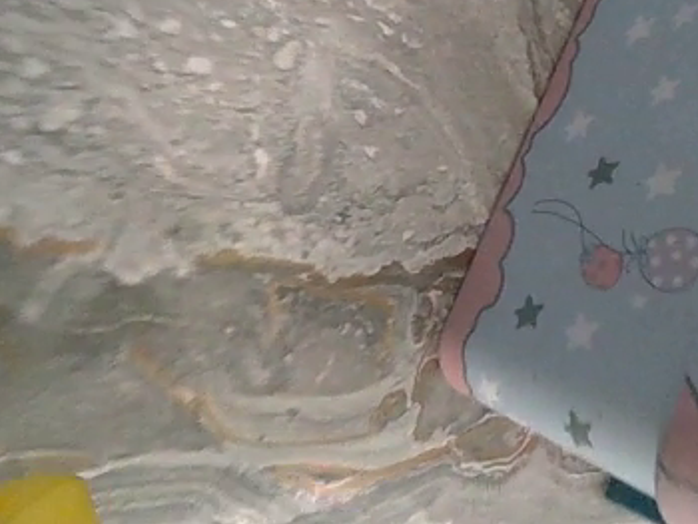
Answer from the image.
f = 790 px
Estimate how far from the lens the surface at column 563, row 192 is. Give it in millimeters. 150
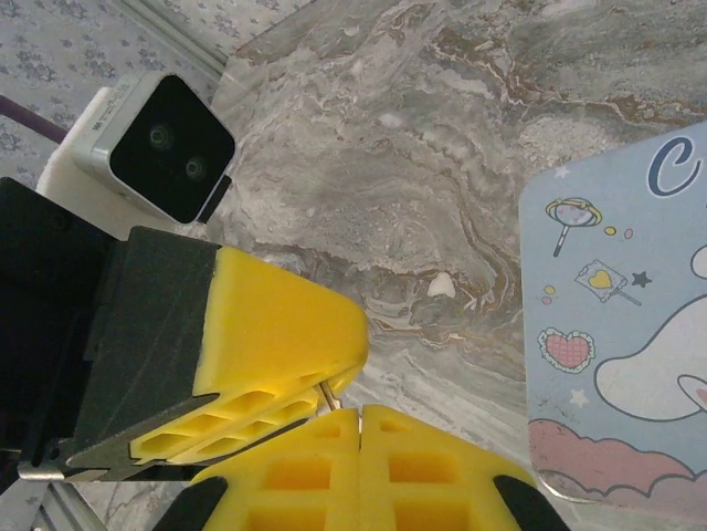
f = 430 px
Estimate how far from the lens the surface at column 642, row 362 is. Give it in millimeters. 140
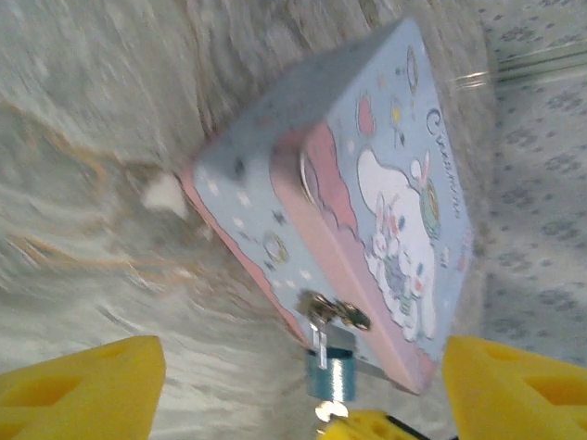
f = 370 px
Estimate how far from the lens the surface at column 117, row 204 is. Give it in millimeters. 148
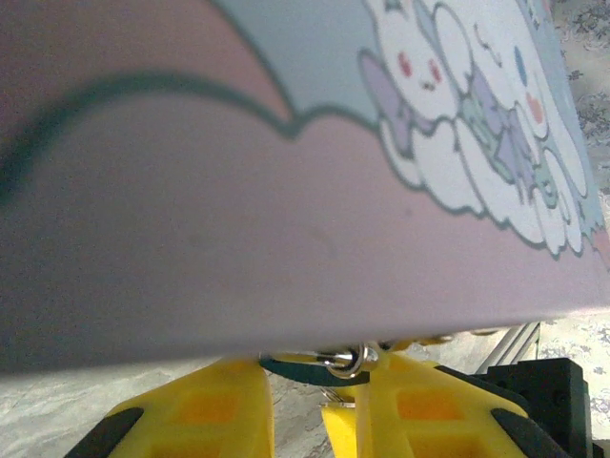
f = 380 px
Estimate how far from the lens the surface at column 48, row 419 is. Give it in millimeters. 113
